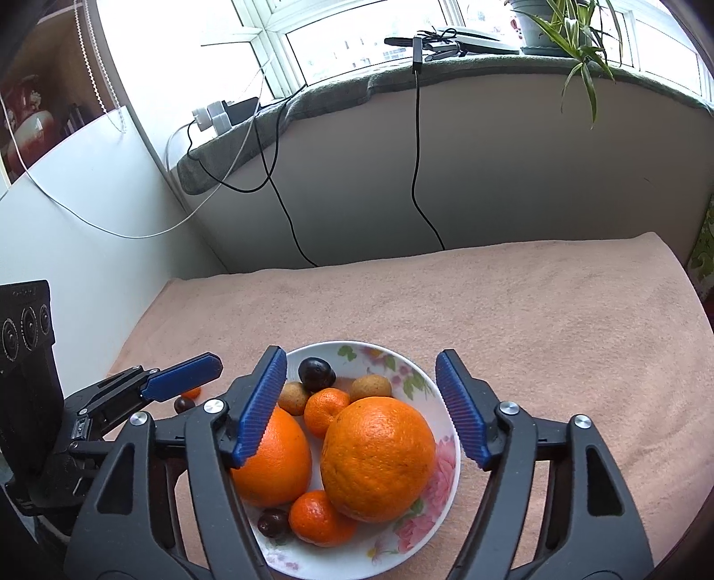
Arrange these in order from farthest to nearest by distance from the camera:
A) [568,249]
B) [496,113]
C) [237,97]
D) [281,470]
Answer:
[237,97], [496,113], [568,249], [281,470]

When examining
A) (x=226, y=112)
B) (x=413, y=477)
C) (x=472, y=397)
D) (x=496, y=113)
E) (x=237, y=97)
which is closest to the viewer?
(x=472, y=397)

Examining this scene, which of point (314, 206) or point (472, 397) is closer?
point (472, 397)

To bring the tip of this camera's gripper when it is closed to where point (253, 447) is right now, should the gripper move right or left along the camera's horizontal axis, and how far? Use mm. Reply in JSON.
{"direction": "left", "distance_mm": 35}

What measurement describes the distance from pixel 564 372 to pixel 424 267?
0.17 m

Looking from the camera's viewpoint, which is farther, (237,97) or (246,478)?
(237,97)

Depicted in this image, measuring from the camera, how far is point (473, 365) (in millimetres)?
189

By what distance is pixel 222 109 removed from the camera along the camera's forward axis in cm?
39.8

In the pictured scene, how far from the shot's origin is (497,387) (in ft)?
0.55

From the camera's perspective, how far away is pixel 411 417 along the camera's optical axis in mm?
121

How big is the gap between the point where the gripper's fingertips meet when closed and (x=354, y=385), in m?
0.06

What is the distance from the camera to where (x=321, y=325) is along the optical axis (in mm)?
270

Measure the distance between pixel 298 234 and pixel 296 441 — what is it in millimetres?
389

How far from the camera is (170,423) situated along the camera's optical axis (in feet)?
0.22

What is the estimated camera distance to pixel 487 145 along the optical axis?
30.5 cm

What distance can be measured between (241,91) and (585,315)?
1098 mm

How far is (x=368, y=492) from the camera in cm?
9.4

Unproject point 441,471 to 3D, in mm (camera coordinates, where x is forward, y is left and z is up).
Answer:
(122, -46, -107)

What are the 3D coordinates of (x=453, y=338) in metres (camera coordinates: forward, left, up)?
(0.212, -0.077, -0.046)

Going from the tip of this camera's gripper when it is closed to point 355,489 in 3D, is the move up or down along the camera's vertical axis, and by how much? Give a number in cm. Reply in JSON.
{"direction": "down", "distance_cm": 5.5}

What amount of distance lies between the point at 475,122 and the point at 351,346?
0.31 m

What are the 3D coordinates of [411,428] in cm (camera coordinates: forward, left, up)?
(11.5, -2.5, -6.9)

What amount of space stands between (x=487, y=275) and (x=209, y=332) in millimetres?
334

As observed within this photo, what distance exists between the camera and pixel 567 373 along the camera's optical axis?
0.497 feet

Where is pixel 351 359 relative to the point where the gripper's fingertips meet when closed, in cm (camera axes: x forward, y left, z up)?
(7.3, 0.7, -2.2)

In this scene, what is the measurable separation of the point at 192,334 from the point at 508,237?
0.50m

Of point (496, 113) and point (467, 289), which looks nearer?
point (467, 289)
